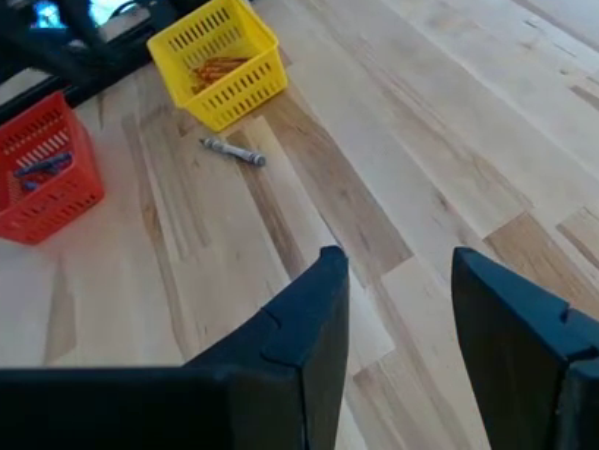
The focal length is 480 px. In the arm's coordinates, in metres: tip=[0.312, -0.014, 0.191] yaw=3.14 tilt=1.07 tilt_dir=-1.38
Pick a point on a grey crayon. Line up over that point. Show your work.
Grey crayon: at (214, 144)
Spot straight below the gripper: (506, 439)
Offset right in the picture ≈ -0.231 m
Offset up in the picture ≈ 0.275 m
Picture right, in the arm's axes = (cos(yaw), sin(yaw)) = (cos(3.14), sin(3.14)) = (-1.000, 0.002)
Picture up, in the arm's axes = (-sin(yaw), cos(yaw)) = (-0.002, -1.000)
Move = offset right × picture right + offset up × picture up = -0.231 × (-1.000, 0.002) + 0.275 × (-0.002, -1.000) = (0.230, -0.275) m
Target = tip + move = (0.312, -0.014) + (0.230, -0.275) = (0.542, -0.289) m
Length of the move = √(0.230² + (-0.275)²) = 0.359 m
Already lined up (within 0.02 m)? 0.359 ≥ 0.02, so no
